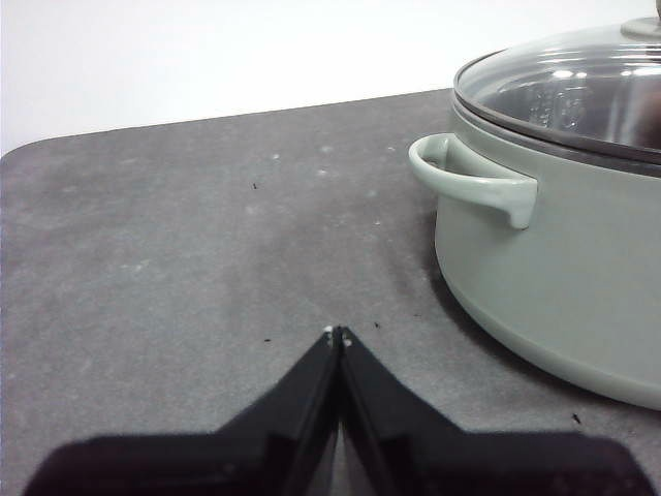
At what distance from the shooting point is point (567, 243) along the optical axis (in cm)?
20.3

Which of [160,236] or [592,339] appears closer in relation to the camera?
[592,339]

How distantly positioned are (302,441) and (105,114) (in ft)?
2.445

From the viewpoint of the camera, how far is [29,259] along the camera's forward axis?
1.361ft

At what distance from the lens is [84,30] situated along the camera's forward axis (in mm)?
640

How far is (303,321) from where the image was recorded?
0.321m

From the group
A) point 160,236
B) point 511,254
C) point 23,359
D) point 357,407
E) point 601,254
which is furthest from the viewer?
point 160,236

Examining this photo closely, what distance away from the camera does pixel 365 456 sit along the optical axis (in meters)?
0.086

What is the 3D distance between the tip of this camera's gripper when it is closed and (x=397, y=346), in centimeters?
17.1

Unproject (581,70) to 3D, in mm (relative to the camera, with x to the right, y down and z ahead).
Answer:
(171, -125, 330)

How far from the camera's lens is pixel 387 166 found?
528 millimetres

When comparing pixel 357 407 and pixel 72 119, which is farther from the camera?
pixel 72 119

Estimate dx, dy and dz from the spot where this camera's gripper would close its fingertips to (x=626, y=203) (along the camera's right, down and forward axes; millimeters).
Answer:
(111, -44, 48)

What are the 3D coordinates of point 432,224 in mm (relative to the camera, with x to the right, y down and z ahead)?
(83, -21, 415)

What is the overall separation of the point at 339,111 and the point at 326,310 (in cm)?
45.9

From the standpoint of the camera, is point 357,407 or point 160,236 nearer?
point 357,407

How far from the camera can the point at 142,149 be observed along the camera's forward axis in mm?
635

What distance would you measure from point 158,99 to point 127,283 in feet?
1.399

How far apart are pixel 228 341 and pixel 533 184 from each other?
21.0cm

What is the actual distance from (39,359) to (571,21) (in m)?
0.843

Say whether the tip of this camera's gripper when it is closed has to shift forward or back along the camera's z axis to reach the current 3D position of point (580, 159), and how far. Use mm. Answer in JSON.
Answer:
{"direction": "forward", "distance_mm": 54}

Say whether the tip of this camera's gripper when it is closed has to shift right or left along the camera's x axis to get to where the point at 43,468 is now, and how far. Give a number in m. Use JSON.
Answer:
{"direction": "left", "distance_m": 0.033}

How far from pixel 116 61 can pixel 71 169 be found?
184mm

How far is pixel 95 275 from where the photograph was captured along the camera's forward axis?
386 mm

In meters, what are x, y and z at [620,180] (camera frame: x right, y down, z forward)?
(0.107, -0.026, 0.179)

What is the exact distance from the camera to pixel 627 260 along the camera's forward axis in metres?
0.190

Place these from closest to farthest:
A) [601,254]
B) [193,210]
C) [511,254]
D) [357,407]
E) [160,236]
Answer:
[357,407], [601,254], [511,254], [160,236], [193,210]
